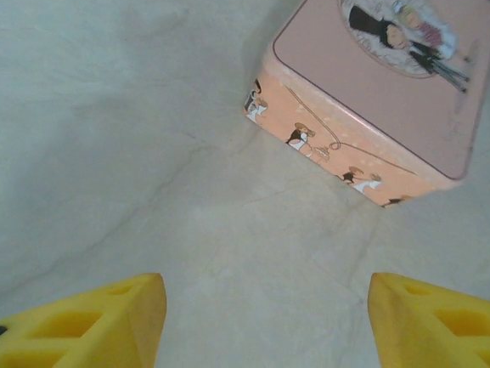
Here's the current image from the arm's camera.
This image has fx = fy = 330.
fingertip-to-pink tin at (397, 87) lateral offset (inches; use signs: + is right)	4.1
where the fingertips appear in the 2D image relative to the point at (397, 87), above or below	below
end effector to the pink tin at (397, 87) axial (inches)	7.6
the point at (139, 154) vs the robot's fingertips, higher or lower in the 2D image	higher
